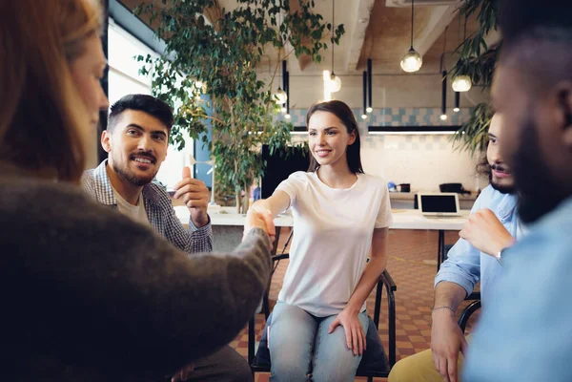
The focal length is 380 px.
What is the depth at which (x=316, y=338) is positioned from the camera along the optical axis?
62.3 inches

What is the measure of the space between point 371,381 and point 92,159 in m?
1.81

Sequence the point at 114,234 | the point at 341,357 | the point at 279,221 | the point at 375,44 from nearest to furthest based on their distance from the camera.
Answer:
the point at 114,234
the point at 341,357
the point at 279,221
the point at 375,44

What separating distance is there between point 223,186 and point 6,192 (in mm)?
3335

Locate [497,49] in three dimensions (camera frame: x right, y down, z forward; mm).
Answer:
(1742, -1168, 3096)

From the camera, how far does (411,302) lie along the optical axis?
4.00 meters

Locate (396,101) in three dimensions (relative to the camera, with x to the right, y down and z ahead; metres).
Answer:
(2.88, -2.33, 9.80)

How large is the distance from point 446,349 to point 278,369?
2.00 ft

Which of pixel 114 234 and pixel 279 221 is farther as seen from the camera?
pixel 279 221

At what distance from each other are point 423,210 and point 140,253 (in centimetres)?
373

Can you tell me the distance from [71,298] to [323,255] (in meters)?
1.29

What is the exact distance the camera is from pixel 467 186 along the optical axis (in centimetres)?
980

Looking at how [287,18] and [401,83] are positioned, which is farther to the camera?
[401,83]

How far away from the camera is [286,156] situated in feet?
11.6

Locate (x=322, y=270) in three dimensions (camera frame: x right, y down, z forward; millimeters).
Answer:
(166, 359, 1693)

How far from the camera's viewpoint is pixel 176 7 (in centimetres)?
320

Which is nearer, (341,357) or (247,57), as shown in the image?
(341,357)

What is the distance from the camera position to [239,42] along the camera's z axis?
3.07 m

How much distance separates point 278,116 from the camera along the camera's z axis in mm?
9766

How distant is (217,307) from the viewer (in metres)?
0.60

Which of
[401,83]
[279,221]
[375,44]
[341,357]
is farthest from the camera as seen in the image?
[401,83]

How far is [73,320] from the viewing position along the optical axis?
513 millimetres

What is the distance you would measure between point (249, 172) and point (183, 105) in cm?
83
